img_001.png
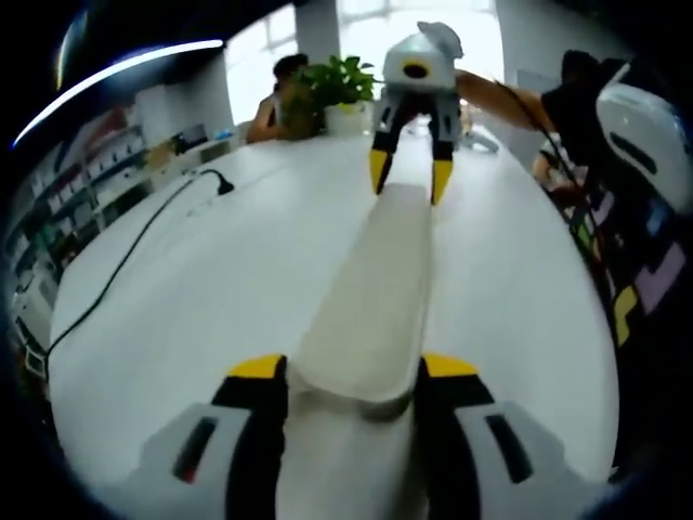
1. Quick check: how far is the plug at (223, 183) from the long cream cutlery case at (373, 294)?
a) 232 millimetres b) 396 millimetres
b
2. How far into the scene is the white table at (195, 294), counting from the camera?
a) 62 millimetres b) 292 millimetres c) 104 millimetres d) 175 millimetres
d
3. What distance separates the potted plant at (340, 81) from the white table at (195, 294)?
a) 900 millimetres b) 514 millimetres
a
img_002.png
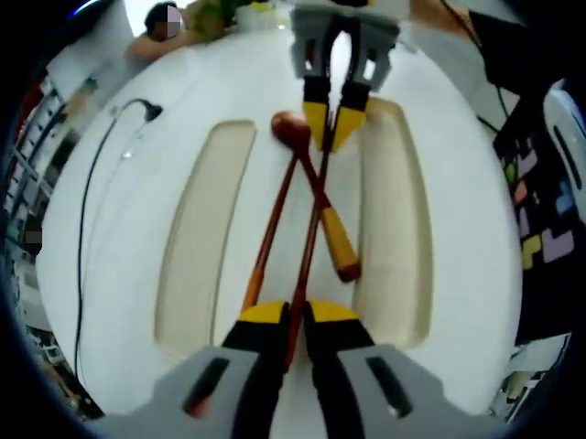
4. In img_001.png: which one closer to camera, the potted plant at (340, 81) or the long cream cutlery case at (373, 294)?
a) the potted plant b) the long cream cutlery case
b
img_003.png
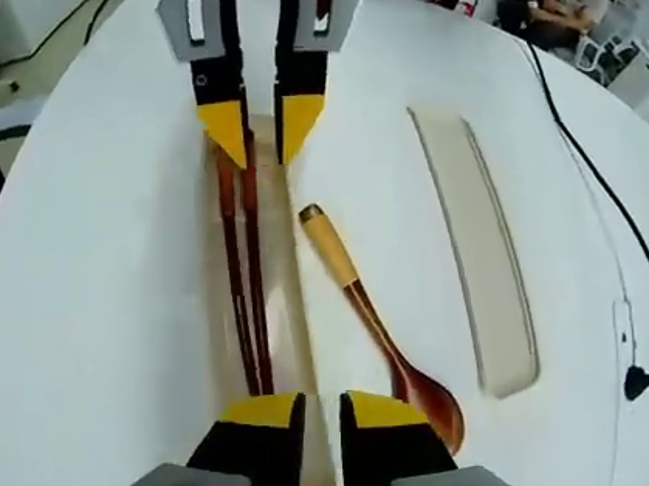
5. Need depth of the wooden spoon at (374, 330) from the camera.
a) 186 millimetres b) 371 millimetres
a
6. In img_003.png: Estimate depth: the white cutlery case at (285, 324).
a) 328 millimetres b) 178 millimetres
b
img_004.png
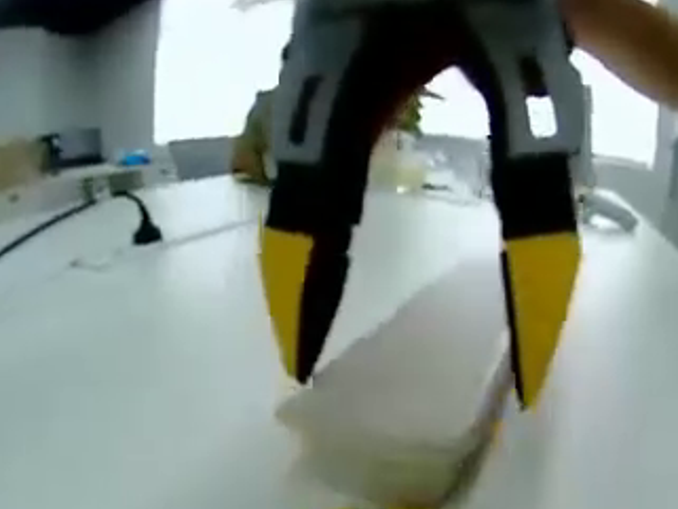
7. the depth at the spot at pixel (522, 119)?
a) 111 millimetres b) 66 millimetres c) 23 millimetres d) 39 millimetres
a
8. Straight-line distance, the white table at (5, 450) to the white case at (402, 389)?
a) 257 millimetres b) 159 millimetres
b
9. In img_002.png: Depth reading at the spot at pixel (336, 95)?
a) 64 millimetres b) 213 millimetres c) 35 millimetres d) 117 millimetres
b
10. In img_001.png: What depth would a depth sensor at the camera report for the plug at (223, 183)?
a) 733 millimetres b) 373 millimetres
b
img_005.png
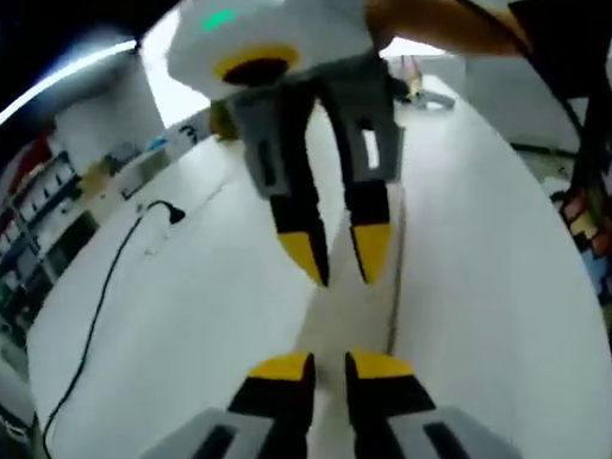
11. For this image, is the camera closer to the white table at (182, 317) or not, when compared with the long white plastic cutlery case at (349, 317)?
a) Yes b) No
b
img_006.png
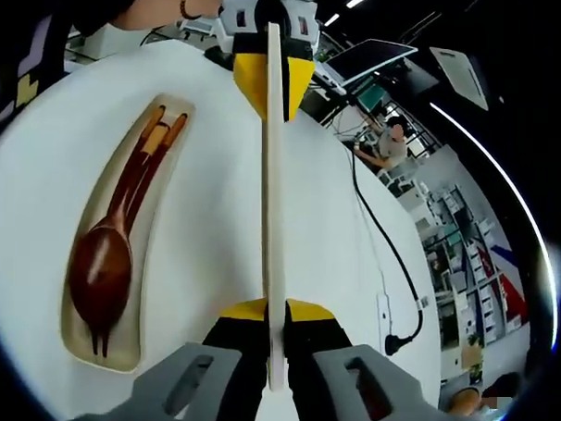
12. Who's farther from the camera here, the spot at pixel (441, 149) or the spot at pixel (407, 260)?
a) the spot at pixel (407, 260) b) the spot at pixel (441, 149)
b
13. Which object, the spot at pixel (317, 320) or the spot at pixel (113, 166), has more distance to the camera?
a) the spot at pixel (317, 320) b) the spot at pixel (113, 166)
b
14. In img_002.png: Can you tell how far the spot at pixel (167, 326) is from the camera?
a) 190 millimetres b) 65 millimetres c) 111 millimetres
c
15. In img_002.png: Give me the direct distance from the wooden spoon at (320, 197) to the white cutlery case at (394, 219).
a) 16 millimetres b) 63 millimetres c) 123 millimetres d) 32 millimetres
b
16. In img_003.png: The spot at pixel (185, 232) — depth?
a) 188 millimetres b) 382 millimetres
a
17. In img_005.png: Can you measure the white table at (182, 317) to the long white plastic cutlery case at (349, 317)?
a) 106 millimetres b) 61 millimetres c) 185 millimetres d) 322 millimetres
c
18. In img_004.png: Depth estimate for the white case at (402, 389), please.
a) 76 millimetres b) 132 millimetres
b
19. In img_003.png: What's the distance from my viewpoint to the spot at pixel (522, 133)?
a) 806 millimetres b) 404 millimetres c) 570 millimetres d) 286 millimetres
d
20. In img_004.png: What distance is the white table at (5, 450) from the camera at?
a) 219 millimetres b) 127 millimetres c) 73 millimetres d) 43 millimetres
b
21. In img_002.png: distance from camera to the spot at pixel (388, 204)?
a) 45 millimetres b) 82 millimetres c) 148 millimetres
c
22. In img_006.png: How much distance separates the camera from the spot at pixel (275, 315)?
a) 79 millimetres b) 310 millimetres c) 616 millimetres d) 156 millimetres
a
